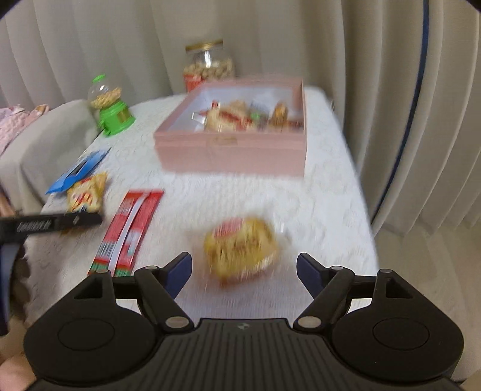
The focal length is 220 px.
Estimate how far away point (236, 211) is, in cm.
26.6
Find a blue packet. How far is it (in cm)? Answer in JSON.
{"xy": [78, 171], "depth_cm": 35.1}
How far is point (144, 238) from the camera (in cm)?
25.3
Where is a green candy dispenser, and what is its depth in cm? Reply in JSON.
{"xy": [111, 111], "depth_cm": 43.4}
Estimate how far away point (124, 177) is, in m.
0.34
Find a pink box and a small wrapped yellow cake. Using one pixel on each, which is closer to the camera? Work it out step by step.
Pink box: pixel (231, 150), depth: about 27.2 cm
Small wrapped yellow cake: pixel (240, 250), depth: about 19.0 cm
Comparison: 19.0 < 27.2
Closer: small wrapped yellow cake
